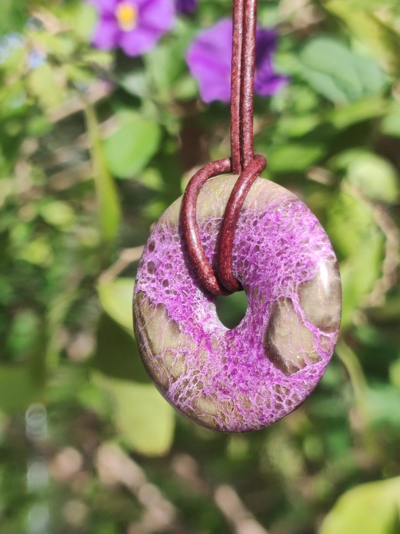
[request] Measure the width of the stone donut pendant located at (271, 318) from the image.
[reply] I'd say 4.1 cm.
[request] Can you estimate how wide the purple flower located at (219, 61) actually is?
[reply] I'd put it at 2.5 cm.
